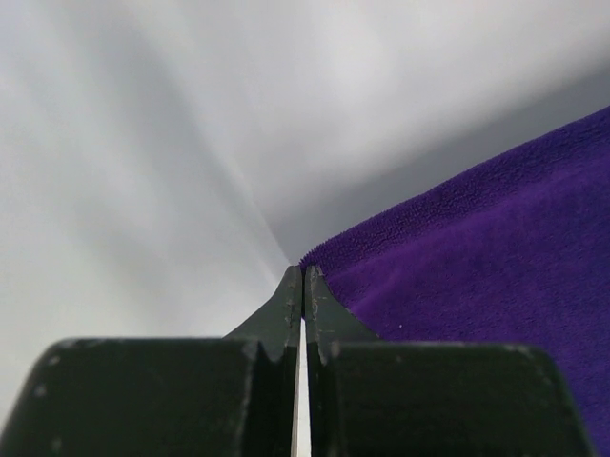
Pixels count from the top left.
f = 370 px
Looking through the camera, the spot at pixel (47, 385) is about 32 millimetres away.
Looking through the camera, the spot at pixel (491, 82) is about 161 millimetres away.
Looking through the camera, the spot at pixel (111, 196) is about 178 millimetres away.
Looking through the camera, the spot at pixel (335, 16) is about 155 millimetres away.
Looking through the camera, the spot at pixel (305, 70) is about 161 millimetres away.
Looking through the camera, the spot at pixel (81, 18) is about 157 millimetres away.
